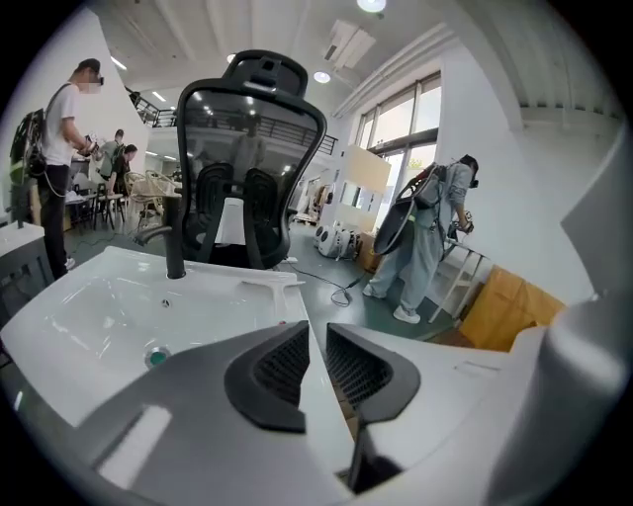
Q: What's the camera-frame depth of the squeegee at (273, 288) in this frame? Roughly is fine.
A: 348 mm or so.
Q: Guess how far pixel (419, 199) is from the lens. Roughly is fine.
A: It's about 826 mm away.
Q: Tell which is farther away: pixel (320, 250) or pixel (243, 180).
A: The farther one is pixel (320, 250).
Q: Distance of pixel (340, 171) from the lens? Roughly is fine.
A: Close to 2637 mm.
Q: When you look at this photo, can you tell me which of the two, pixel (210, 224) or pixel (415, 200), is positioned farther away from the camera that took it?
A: Pixel (415, 200) is the farther one.
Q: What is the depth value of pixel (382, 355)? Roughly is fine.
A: Looks like 61 mm.
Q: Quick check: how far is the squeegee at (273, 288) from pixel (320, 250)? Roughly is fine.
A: Around 1970 mm.
